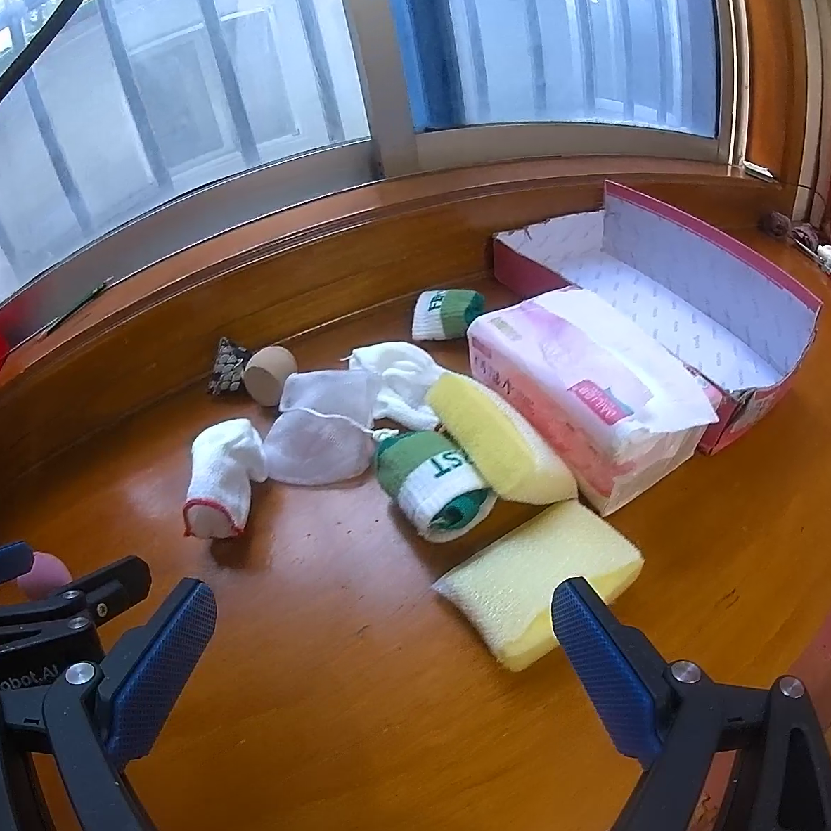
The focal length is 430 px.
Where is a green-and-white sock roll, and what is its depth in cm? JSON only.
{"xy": [437, 484], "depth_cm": 20.6}
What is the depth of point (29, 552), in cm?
17.5
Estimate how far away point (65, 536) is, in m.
0.274
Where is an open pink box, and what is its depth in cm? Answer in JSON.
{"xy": [701, 297], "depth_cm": 31.7}
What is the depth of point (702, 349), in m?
0.288
